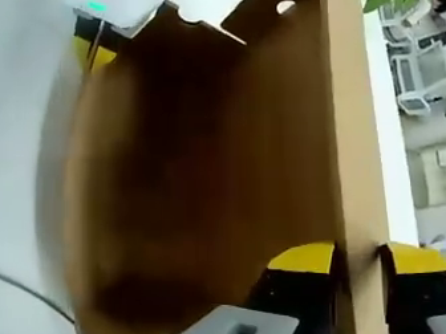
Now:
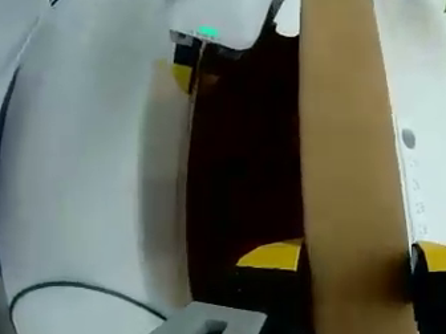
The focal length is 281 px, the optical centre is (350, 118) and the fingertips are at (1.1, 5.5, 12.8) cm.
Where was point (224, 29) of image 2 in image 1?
[112, 5]
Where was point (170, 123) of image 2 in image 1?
[68, 101]
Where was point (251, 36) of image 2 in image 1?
[137, 15]
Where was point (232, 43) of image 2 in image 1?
[118, 20]
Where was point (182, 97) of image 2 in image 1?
[79, 73]
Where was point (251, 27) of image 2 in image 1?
[138, 5]
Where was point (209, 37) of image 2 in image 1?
[95, 13]
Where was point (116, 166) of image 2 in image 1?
[17, 144]
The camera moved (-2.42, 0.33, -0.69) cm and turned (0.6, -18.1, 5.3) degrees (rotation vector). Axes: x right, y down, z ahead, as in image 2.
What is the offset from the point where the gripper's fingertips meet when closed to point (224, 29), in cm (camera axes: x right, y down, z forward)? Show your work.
Match in image 1: (112, 5)
Lens distortion: too large to triangulate
Depth ≈ 13.7 cm
Right of the camera ≈ -6.9 cm
Down from the camera ≈ -4.9 cm
Offset = (right, down, depth) - fingertips = (-6.9, -4.9, 13.7) - (1.1, 5.5, 12.8) = (-8.0, -10.4, 0.9) cm
Would the fingertips close on that exact spot? no
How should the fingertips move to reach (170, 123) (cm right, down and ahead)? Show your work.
Match in image 1: (68, 101)
Lens distortion: too large to triangulate
Depth ≈ 24.3 cm
Right of the camera ≈ -18.3 cm
Down from the camera ≈ 0.5 cm
Offset = (right, down, depth) - fingertips = (-18.3, 0.5, 24.3) - (1.1, 5.5, 12.8) = (-19.4, -5.0, 11.5) cm
Would the fingertips close on that exact spot? no
